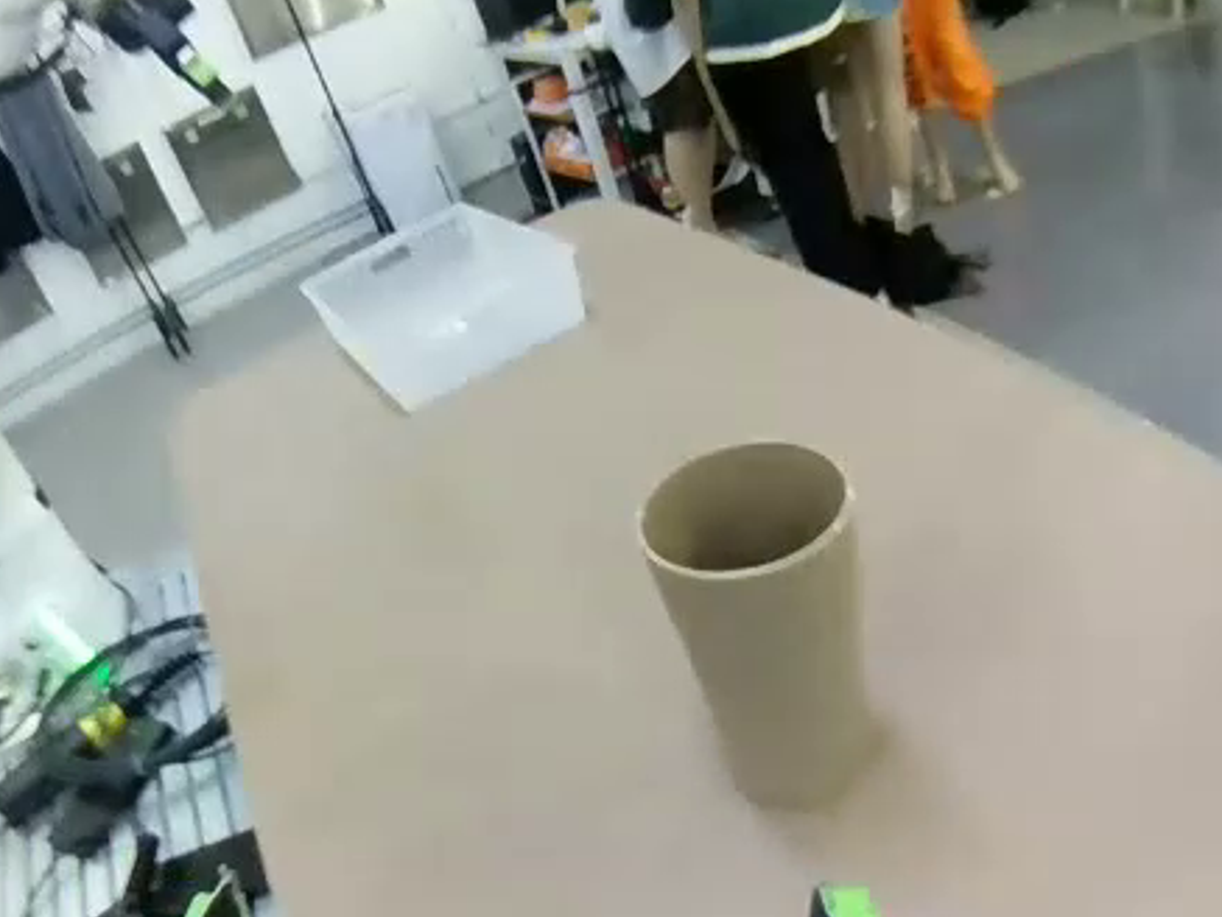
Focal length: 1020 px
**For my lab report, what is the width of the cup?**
About 7.3 centimetres across.

